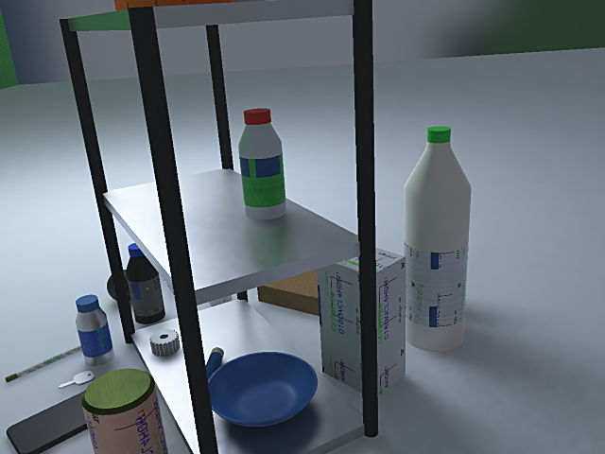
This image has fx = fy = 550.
Q: Estimate how far from the lens the bottle at pixel (262, 166) is. (Unit: centimeters)
A: 61.2
Q: dist the spot at pixel (315, 311) to the pen at pixel (43, 363)? (Unit: centimeters)
A: 41.6
Q: distance the bottle at pixel (262, 166) and the gear at pixel (164, 342)
(Unit: centimeters)
A: 32.8
